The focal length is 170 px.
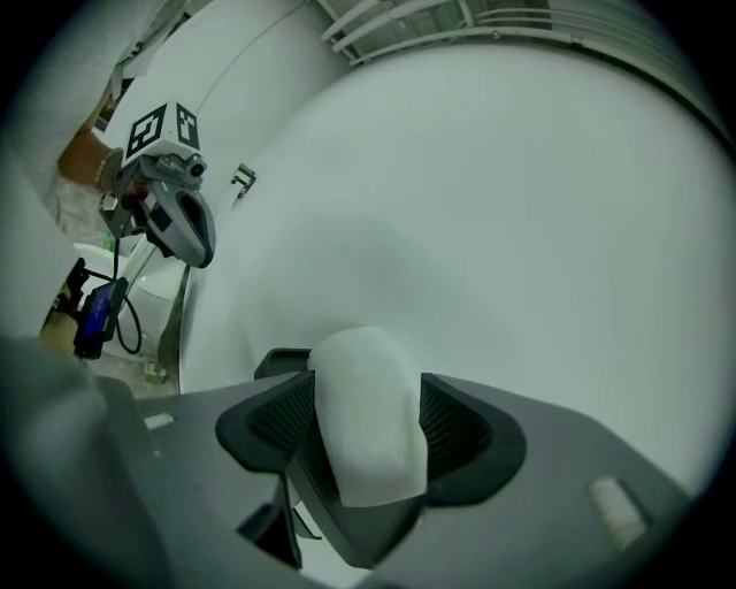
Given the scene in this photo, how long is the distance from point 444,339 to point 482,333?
31 millimetres

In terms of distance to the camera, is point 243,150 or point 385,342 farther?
point 243,150

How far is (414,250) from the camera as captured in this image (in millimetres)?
171

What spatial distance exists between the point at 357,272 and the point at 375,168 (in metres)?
0.18

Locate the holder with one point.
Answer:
[282,362]

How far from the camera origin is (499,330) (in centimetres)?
11.5

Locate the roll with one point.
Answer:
(362, 415)

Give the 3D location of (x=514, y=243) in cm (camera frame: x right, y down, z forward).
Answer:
(13.1, -4.2, 12.5)

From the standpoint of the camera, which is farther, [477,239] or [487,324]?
[477,239]

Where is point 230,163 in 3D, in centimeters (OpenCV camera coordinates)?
(-126.9, -117.5, 114.2)

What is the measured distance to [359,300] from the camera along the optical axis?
0.601 ft

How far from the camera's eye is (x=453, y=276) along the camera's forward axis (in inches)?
5.70

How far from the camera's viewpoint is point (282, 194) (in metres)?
0.40

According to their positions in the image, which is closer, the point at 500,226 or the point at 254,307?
the point at 500,226

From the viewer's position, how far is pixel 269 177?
553mm

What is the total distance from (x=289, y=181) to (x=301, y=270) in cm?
34.5

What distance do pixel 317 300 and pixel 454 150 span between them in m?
0.28

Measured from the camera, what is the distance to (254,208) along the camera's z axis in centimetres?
50.3

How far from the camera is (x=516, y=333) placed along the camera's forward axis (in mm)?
107
